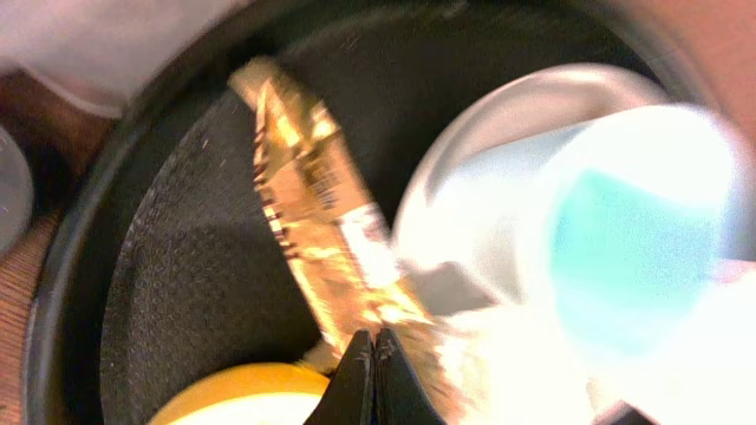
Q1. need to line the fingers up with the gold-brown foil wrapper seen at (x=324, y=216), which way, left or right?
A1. The answer is left.

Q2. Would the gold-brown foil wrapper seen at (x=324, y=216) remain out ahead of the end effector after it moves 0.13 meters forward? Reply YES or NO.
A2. NO

